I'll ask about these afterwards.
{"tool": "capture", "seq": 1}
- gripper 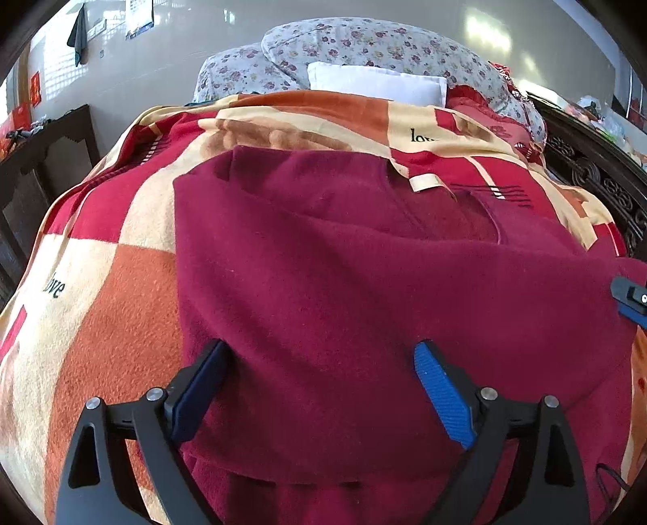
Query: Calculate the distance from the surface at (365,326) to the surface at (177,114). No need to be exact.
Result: 16 inches.
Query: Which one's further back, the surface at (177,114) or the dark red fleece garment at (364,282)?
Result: The surface at (177,114).
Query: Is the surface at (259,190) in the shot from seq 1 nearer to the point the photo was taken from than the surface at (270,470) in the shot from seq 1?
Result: Nope.
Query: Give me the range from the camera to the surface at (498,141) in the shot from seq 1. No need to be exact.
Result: 13 inches.
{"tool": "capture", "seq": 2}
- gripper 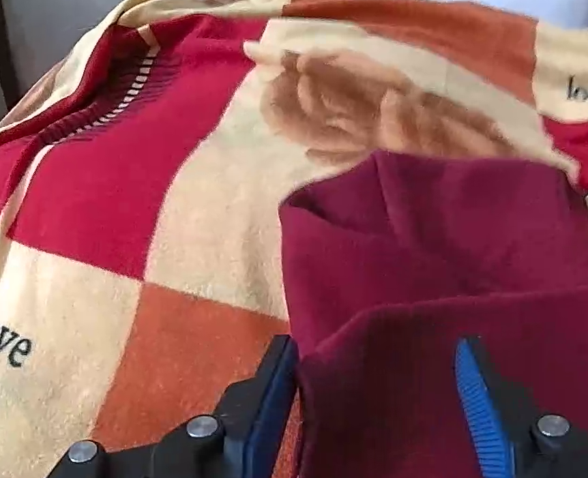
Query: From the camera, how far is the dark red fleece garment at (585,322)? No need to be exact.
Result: 5 inches.
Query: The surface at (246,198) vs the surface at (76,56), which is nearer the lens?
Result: The surface at (246,198).
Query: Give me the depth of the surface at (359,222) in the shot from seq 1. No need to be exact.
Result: 5 inches.
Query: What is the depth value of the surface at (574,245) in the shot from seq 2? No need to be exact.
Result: 6 inches.
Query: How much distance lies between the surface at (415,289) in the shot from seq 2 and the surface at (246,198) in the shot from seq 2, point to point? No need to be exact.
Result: 4 inches.
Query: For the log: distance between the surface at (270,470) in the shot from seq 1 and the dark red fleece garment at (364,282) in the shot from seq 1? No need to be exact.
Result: 4 inches.
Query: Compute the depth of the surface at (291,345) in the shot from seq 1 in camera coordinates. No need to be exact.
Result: 4 inches.
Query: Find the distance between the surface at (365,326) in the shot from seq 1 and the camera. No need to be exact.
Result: 4 inches.
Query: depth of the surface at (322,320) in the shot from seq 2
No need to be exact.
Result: 6 inches.
